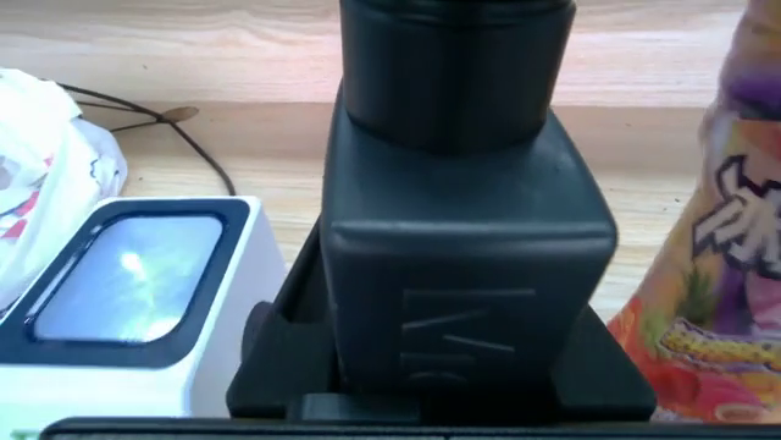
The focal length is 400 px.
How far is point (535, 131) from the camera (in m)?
0.060
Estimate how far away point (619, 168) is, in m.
0.326
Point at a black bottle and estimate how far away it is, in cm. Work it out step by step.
Location: (467, 226)
Edge pixels: (323, 196), (601, 196)
Apparent span = 601 - 323 = 278 px
True span: about 3.7 cm
Depth = focal length * true span / apparent span = 400 * 3.7 / 278 = 5.3 cm
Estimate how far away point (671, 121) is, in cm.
37.8
